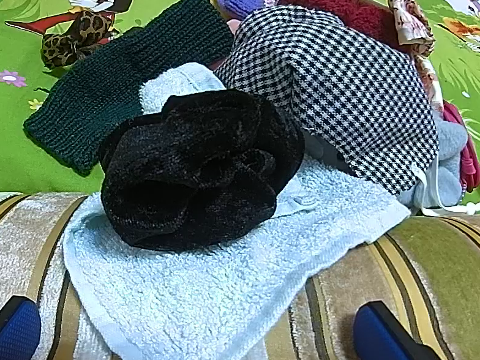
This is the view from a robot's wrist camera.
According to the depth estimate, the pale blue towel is 10.9 cm from the camera.
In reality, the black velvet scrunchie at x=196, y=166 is 5.1 cm wide.
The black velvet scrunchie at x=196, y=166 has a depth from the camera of 10.9 cm.
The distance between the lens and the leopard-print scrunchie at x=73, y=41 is 26.0 cm.
